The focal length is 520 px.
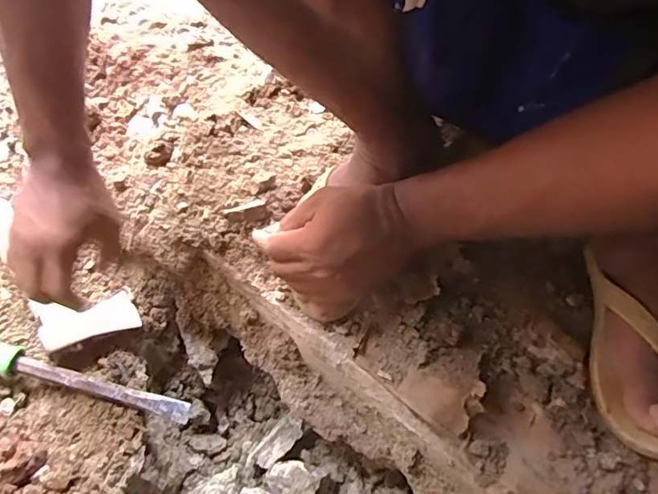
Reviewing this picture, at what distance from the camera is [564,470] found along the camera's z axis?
39.3cm

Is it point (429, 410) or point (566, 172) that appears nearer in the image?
point (566, 172)

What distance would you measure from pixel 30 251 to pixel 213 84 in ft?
1.004

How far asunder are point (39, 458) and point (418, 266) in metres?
0.409

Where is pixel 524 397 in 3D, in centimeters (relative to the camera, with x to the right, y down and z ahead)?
(15.8, 12.2, 43.2)

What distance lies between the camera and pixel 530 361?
443 millimetres

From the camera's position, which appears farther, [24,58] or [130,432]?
[130,432]

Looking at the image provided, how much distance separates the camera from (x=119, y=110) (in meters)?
0.678

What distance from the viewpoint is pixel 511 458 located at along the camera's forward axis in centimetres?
41.5

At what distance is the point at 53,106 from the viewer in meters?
0.429

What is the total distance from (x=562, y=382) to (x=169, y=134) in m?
0.481

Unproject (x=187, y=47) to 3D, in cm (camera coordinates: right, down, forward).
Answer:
(-18.9, -26.6, 69.2)

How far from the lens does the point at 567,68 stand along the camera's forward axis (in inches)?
14.34

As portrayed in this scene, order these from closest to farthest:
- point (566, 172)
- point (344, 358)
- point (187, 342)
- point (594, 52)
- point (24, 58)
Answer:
1. point (566, 172)
2. point (594, 52)
3. point (24, 58)
4. point (344, 358)
5. point (187, 342)

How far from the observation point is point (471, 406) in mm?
423

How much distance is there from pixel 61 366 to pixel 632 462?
1.760 ft

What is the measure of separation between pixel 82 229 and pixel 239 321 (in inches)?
7.52

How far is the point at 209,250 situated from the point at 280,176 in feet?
0.358

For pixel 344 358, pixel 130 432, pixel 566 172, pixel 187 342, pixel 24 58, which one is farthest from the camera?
pixel 187 342

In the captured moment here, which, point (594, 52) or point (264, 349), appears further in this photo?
point (264, 349)

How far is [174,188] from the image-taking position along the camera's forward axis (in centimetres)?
57.9

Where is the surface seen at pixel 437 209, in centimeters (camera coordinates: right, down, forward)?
(8.0, -2.8, 39.3)

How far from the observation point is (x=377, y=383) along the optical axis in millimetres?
466
